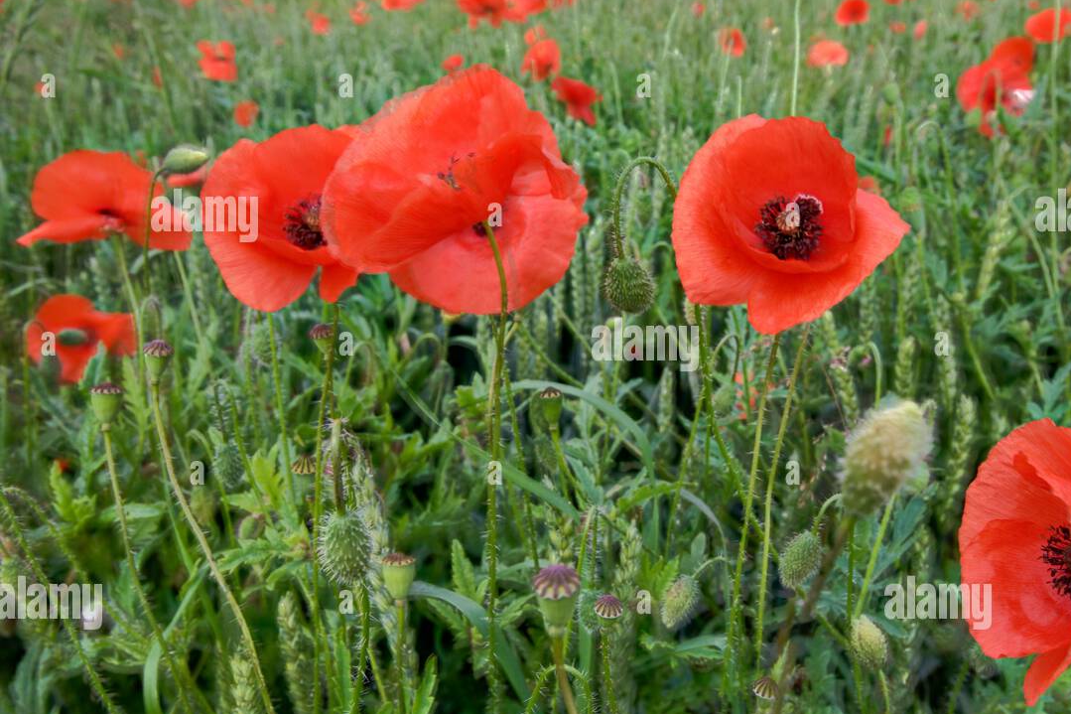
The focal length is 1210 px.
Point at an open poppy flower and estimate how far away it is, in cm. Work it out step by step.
Pixel: (1049, 547)
Edge pixels: (1033, 702), (1057, 426)
Span in the image = sqrt((1057 - 1033)**2 + (702 - 426)**2) = 277 px
Actual span ~ 7.2 cm
Distance from the camera = focal length * actual span / span in the image = 1210 * 7.2 / 277 = 31.5 cm
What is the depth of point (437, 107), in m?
0.325
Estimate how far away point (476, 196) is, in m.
0.311
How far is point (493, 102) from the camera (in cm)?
32.5
